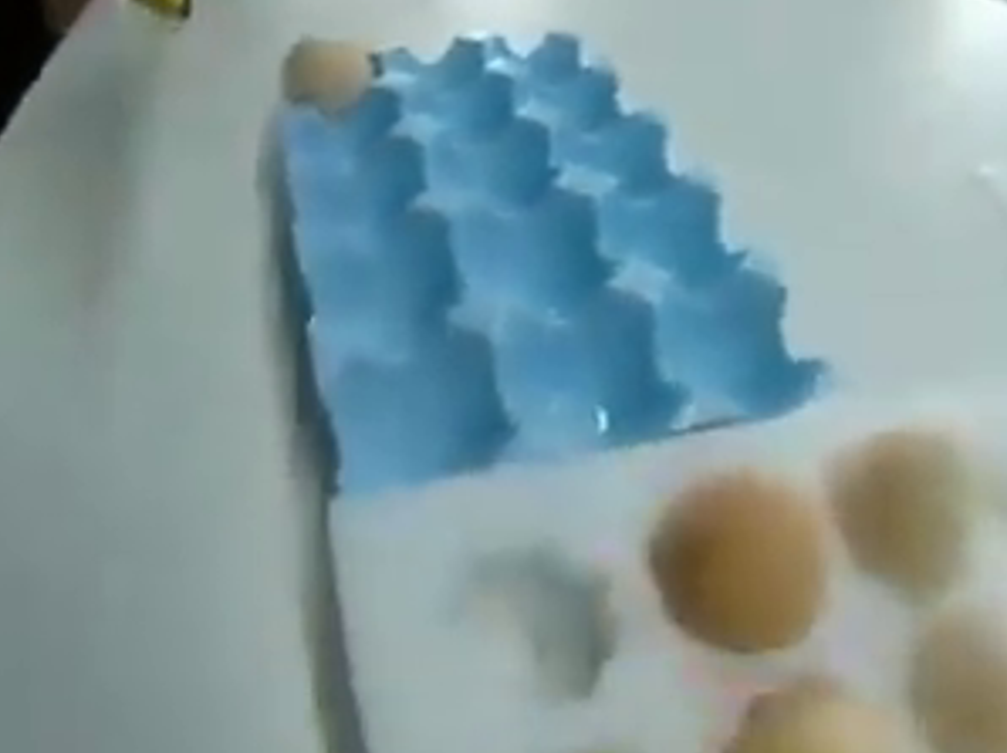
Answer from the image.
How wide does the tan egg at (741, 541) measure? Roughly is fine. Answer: 0.04 m
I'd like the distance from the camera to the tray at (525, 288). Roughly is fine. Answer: 0.21 m
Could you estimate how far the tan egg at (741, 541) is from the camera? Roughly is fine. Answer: 0.15 m
